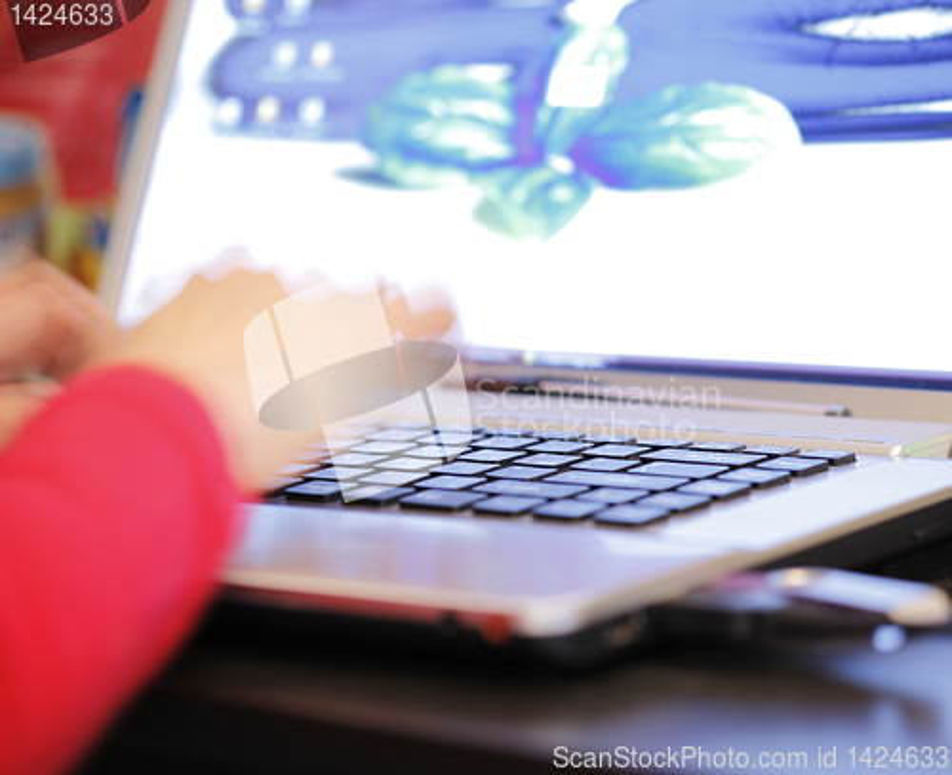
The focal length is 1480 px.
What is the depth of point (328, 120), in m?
0.89
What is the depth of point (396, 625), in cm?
49.5
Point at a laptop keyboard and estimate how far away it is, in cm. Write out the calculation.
Pixel: (537, 475)
Endpoints: (275, 480), (852, 463)
Apparent size = sqrt((852 - 275)^2 + (480 - 463)^2) = 577 px
Physical size ≈ 25.0 cm
Depth = focal length * physical size / apparent size = 1480 * 25.0 / 577 = 64.1 cm
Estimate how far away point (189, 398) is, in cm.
51.7
